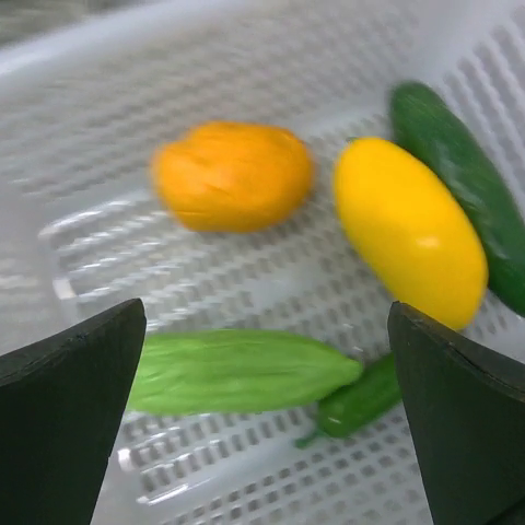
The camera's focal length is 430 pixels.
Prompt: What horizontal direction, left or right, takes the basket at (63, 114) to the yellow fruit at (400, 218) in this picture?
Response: right

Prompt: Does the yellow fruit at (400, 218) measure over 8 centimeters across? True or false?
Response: false

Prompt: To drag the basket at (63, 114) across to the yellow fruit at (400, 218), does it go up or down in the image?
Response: down

